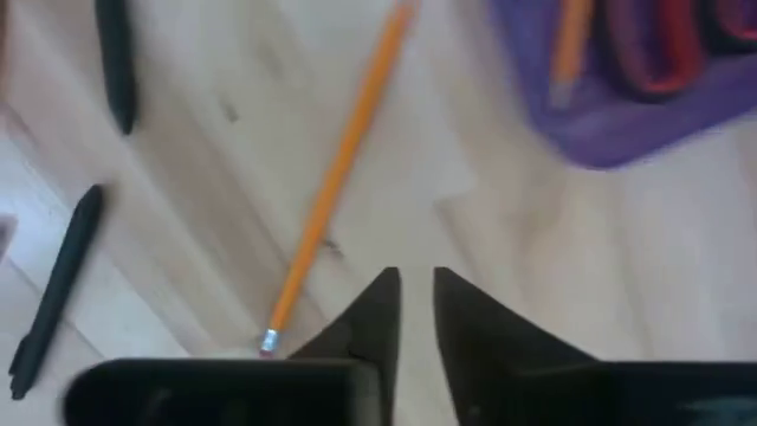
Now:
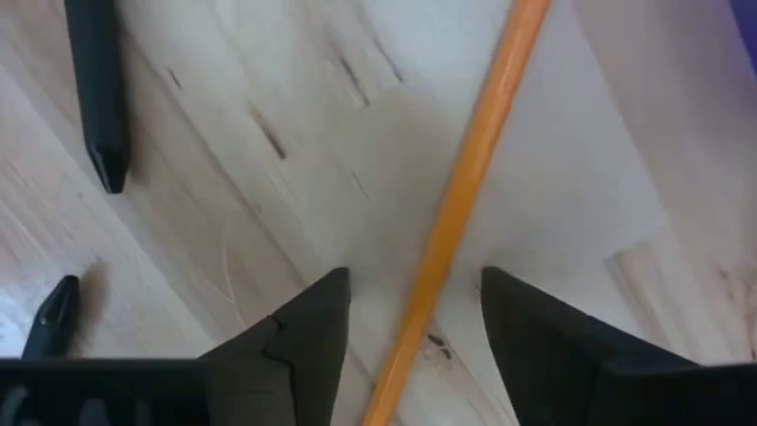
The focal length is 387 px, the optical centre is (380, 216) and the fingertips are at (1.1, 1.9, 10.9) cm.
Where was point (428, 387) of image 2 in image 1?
[325, 272]
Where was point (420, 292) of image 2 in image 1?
[319, 214]
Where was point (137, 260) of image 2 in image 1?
[140, 179]
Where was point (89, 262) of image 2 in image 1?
[110, 178]
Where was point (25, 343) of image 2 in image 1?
[66, 230]
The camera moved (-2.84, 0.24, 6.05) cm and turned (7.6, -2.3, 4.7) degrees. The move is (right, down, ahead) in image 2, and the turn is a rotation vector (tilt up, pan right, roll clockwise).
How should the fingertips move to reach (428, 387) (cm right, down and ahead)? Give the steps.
Match in image 1: (325, 272)
Lens distortion: small
With the camera's turn undone = (325, 272) rotated by (-7.6, 2.3, -4.7) degrees = (346, 329)
Disparity in x = 346 - 428 = -82 px
Pixels from centre = 346 - 380 = -34 px
Depth = (focal length * move right - pixels from centre * move ahead) / disparity = (387 * (-2.84) - (-34) * 6.05) / (-82) = (-1099.08 - (-205.7)) / (-82) = -893.38 / (-82) = 10.9 cm
Right of the camera = (x - centre x) * depth / focal length = (428 - 380) * 10.9 / 387 = 1.4 cm
Down from the camera = (y - centre y) * depth / focal length = (387 - 216) * 10.9 / 387 = 4.8 cm
From the fingertips = (right, down, depth) - fingertips = (1.4, 4.8, 10.9) - (1.1, 1.9, 10.9) = (0.3, 2.9, 0.0) cm
Between the fingers? no
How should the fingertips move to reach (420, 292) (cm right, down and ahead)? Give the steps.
Match in image 1: (319, 214)
Lens distortion: small
With the camera's turn undone = (319, 214) rotated by (-7.6, 2.3, -4.7) degrees = (337, 270)
Disparity in x = 337 - 420 = -83 px
Pixels from centre = 337 - 380 = -43 px
Depth = (focal length * move right - pixels from centre * move ahead) / disparity = (387 * (-2.84) - (-43) * 6.05) / (-83) = (-1099.08 - (-260.15)) / (-83) = -838.93 / (-83) = 10.1 cm
Right of the camera = (x - centre x) * depth / focal length = (420 - 380) * 10.1 / 387 = 1.0 cm
Down from the camera = (y - centre y) * depth / focal length = (292 - 216) * 10.1 / 387 = 2.0 cm
From the fingertips = (right, down, depth) - fingertips = (1.0, 2.0, 10.1) - (1.1, 1.9, 10.9) = (-0.1, 0.1, -0.8) cm
Between the fingers? yes
